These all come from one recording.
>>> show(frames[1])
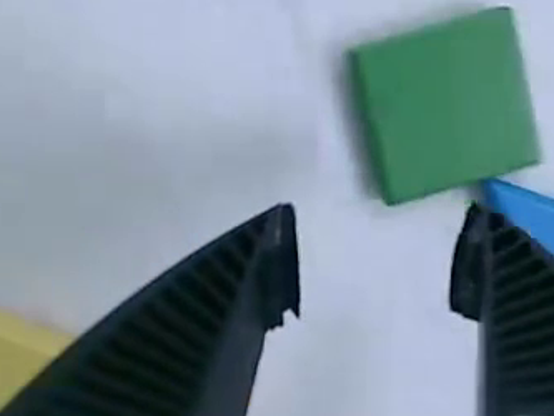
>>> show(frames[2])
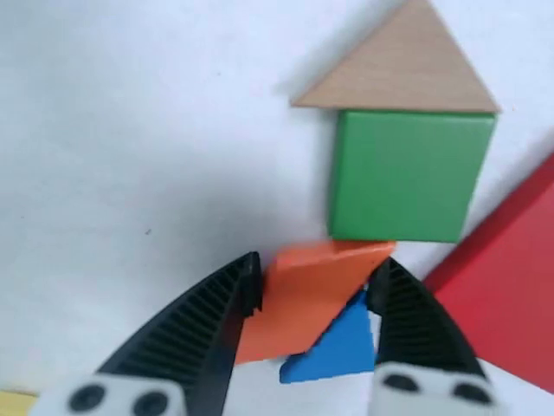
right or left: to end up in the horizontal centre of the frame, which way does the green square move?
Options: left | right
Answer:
left
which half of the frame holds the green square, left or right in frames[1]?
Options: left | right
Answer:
right
